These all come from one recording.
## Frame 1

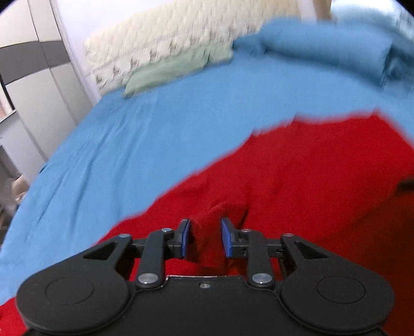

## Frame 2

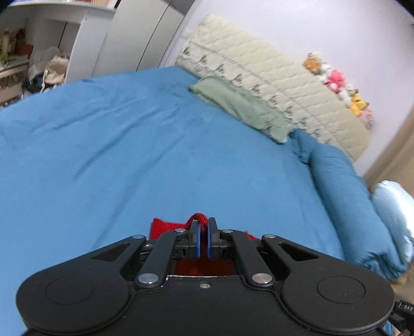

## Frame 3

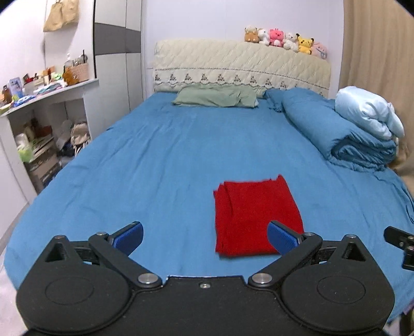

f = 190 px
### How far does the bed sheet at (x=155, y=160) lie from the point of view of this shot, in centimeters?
74.4

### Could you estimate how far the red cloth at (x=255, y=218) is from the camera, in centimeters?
50.7

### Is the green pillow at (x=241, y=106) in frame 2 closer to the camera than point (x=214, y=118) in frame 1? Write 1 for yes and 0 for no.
0

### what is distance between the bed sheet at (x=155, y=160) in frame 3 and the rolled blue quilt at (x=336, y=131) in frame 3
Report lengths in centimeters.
83.8

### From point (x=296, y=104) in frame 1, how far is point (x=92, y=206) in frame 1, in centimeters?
48.0

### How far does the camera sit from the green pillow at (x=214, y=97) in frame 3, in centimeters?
147.0

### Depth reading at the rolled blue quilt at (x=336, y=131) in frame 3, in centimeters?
74.9

